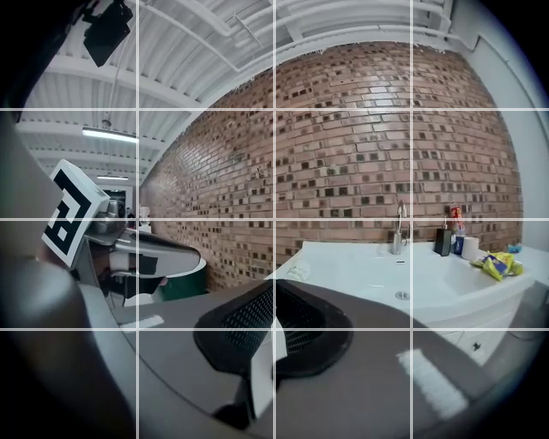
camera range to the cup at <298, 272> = 34.8 cm
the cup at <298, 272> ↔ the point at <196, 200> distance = 147.8 cm
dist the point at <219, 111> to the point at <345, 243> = 185.2 cm
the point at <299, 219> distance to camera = 79.3 cm
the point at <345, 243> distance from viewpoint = 66.5 cm
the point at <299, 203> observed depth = 79.0 cm
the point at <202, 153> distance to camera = 132.4 cm
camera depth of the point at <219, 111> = 121.6 cm
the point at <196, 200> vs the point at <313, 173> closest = the point at <313, 173>
